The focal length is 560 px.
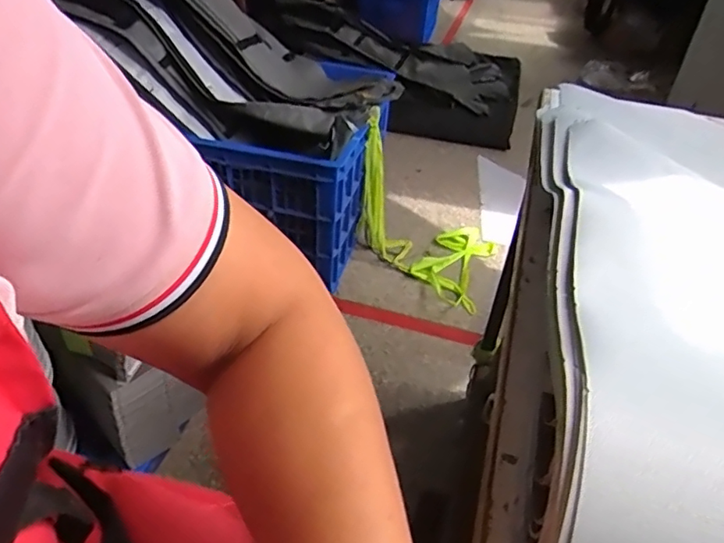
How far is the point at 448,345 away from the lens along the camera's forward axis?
145.0cm

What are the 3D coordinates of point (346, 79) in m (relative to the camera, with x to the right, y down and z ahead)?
(-0.050, -0.603, 1.769)

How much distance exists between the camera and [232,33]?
1474 mm

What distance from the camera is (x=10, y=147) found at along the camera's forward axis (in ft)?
0.582

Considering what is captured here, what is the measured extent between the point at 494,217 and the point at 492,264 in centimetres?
31.1

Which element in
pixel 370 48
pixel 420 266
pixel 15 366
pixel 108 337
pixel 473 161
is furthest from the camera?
pixel 370 48

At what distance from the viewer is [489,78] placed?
2.632 metres

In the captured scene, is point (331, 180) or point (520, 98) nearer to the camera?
point (331, 180)

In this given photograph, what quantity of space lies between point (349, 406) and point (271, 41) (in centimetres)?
170.4

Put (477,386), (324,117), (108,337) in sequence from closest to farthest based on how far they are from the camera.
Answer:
(108,337)
(477,386)
(324,117)

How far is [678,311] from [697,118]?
11.83 inches

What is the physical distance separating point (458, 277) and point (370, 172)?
1.288 ft

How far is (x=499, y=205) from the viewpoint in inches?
78.24

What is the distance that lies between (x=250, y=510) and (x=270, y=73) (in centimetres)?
161.0

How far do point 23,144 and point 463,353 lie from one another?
131.8 centimetres

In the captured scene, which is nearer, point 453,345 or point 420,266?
point 453,345

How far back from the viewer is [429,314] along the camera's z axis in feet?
5.087

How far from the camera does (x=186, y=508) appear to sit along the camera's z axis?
0.383m

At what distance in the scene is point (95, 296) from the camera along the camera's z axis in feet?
0.714

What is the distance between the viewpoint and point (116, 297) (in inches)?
8.73

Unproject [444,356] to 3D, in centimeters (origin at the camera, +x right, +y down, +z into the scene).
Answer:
(21.1, 21.9, 144.6)

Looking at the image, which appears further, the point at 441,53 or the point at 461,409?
the point at 441,53

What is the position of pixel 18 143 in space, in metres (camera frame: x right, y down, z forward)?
(-0.109, -0.040, 0.179)
